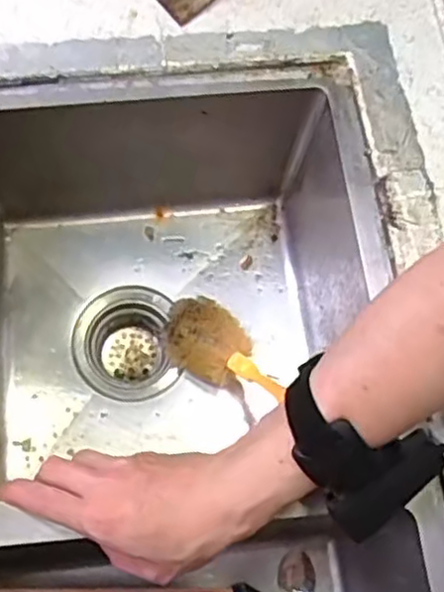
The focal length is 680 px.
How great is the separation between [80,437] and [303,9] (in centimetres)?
42.6

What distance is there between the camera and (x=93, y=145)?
59.7 cm

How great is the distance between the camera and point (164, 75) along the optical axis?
0.55 meters

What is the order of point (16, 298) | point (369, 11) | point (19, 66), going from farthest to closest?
point (16, 298) → point (369, 11) → point (19, 66)

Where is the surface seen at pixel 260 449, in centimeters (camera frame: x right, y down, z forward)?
(2.1, 8.5, 38.6)

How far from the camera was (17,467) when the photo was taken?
604 millimetres

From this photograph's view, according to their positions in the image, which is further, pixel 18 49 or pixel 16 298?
pixel 16 298

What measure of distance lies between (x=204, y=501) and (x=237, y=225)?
0.37m

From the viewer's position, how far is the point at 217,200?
0.71 meters

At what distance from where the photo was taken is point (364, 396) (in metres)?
0.34

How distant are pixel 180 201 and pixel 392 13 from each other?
0.866 feet

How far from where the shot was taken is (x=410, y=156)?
0.53 m

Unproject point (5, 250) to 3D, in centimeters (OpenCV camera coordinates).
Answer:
(-21.9, -4.7, 67.7)

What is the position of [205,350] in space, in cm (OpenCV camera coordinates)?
(-1.5, 4.9, 62.3)

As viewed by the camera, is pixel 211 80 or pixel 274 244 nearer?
pixel 211 80

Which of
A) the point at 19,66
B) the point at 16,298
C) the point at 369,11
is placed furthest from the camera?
the point at 16,298

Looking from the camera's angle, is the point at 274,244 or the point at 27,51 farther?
the point at 274,244

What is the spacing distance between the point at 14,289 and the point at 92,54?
0.25 m

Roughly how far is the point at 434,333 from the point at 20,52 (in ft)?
1.32

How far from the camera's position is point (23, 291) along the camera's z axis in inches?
25.81

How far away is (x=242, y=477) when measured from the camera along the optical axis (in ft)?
1.26

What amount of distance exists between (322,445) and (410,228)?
21.6cm

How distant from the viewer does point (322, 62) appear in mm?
566
